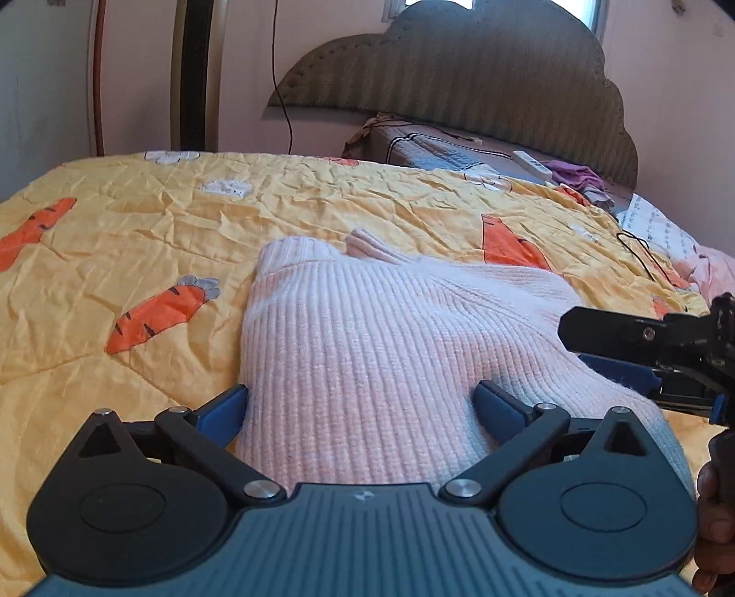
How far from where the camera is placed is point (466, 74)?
3.567ft

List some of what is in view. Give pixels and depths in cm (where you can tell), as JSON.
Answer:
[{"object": "black cable", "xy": [640, 257]}, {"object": "grey padded headboard", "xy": [459, 77], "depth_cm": 109.4}, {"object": "yellow carrot-print bedspread", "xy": [137, 239], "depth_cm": 27.3}, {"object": "white remote", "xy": [533, 164], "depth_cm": 94.2}]

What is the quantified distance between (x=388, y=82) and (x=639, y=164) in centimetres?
166.1

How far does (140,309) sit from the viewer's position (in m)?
0.208

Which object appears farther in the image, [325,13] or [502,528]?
[325,13]

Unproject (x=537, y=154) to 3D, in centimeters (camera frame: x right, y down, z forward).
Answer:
(79.2, -68.6, 131.0)

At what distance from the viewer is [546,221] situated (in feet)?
1.649

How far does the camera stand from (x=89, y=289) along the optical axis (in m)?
0.210

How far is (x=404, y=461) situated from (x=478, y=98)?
1.457 metres

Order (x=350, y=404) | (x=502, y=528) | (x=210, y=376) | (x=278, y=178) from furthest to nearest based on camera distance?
(x=278, y=178) → (x=210, y=376) → (x=350, y=404) → (x=502, y=528)

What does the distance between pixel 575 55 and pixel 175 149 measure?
1.667m

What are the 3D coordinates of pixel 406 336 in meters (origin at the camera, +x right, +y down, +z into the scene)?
(0.019, 0.013, 0.147)

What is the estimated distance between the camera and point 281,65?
0.978 m

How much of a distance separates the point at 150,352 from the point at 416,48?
132.0 centimetres

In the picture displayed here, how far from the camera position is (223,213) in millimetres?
326

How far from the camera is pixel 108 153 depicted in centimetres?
100.7

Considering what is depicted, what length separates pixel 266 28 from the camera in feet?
2.859

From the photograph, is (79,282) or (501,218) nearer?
(79,282)
